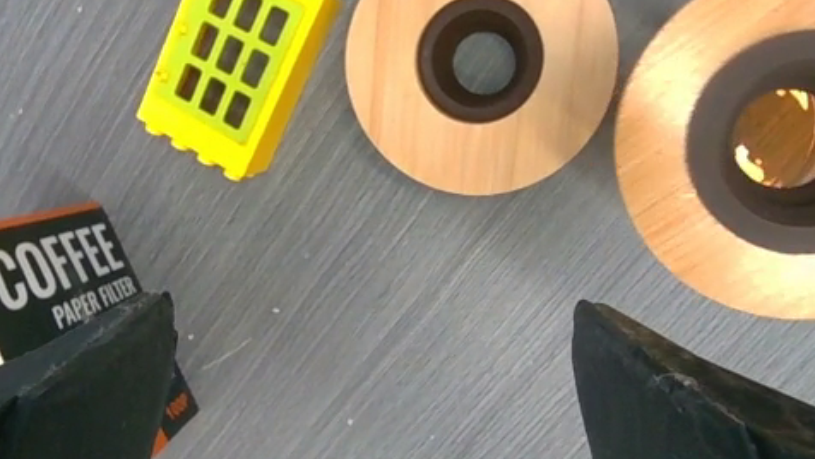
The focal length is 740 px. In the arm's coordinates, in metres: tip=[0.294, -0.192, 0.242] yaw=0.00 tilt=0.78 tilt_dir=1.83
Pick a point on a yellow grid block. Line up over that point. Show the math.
Yellow grid block: at (254, 16)
Where the gripper would land: (489, 201)
Gap right in the picture: about -0.109 m
Gap up in the picture: about 0.089 m
Picture right, in the arm's axes = (cos(yaw), sin(yaw)) = (cos(0.00), sin(0.00)) = (1.000, 0.000)
Picture up, in the arm's axes = (-sin(yaw), cos(yaw)) = (0.000, 1.000)
Move = gap right * picture right + gap up * picture up = -0.109 * (1.000, 0.000) + 0.089 * (0.000, 1.000) = (-0.109, 0.089) m
New position = tip + move = (0.294, -0.192) + (-0.109, 0.089) = (0.185, -0.103) m
Length of the move = sqrt((-0.109)^2 + 0.089^2) = 0.141 m
Lined up before moving (within 0.02 m)? 0.141 >= 0.02, so no
